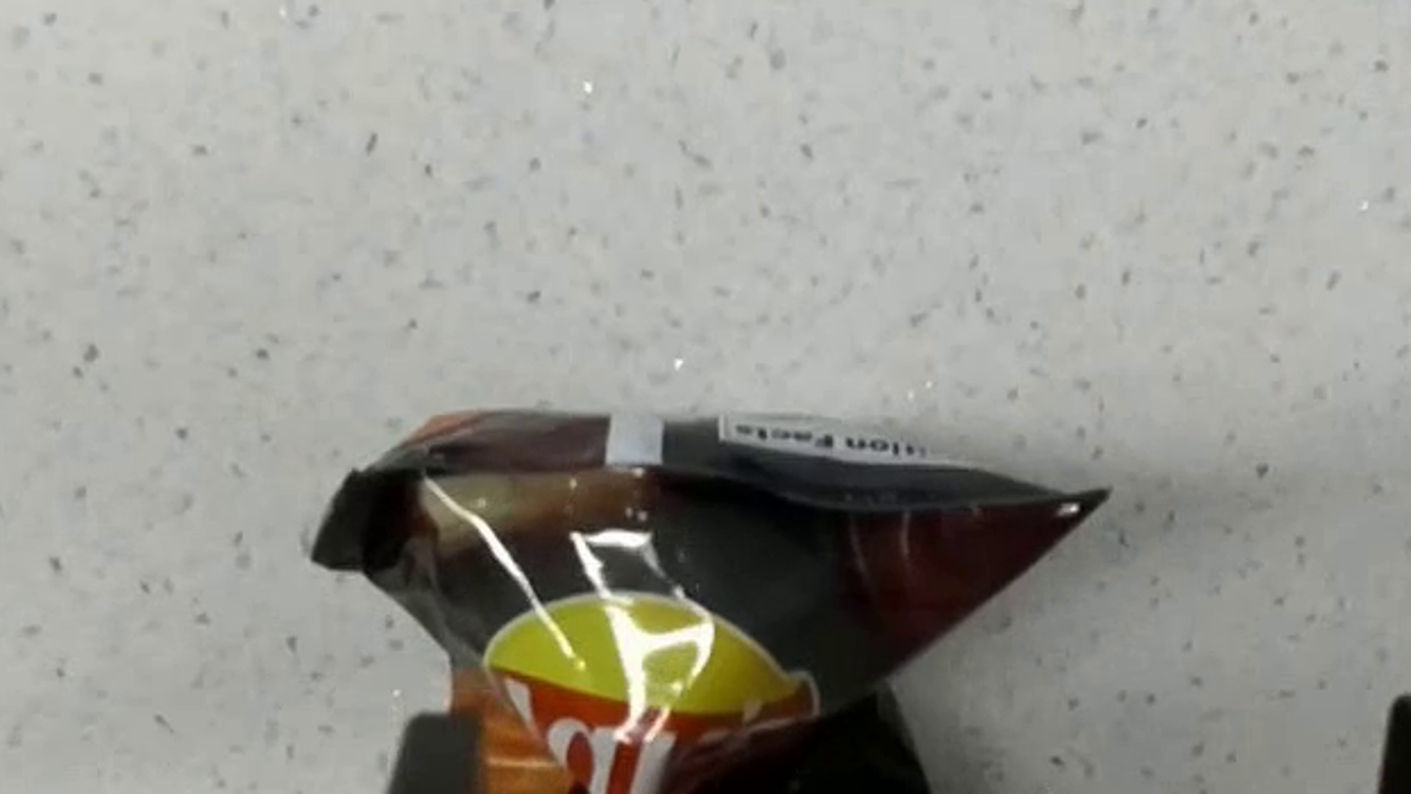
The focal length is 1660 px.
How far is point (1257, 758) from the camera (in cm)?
33.5
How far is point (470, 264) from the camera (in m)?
0.30
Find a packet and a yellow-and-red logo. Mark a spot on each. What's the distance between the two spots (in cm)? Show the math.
Packet: at (670, 579), depth ≈ 24.6 cm
Yellow-and-red logo: at (640, 681), depth ≈ 24.6 cm
Gap in the image plane ≈ 1.6 cm
Depth gap = 24.6 − 24.6 = 0.0 cm
Straight-line distance = √(gap in the image plane² + depth gap²) = √(1.6² + 0.0²) = 1.6 cm
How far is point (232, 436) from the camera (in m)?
0.31
